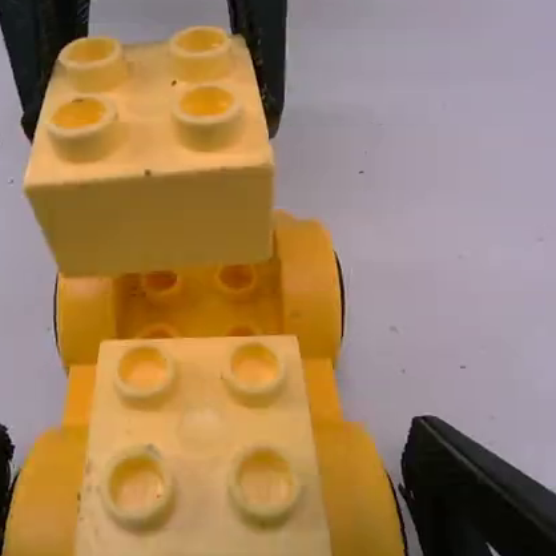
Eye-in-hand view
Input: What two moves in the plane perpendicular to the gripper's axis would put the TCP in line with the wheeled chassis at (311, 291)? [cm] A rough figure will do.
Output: right 2 / up 2
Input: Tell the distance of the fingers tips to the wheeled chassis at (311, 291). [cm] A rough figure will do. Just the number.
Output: 3
